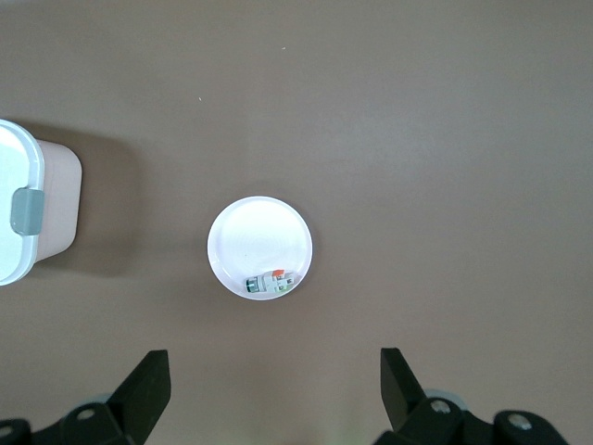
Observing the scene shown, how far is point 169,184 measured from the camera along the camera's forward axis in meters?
0.639

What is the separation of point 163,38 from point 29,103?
0.268 meters

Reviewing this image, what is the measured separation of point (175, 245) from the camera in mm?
650

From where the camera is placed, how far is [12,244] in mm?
498

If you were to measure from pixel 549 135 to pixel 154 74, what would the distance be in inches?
27.18

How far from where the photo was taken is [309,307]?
25.80 inches

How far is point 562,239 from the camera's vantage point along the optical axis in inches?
24.69

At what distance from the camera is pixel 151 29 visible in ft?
2.003

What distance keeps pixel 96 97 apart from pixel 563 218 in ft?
2.781

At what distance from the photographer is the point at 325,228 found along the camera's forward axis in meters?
0.639

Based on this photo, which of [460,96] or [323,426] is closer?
[460,96]

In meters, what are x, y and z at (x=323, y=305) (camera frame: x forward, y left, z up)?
(0.654, -0.046, -0.148)

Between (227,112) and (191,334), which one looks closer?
(227,112)

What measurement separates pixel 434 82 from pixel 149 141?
0.504 meters

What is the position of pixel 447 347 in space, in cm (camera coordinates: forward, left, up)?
(65.6, -27.3, -22.7)

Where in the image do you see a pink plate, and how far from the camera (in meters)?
[260, 236], 0.637 meters

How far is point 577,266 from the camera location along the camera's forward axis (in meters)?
0.631
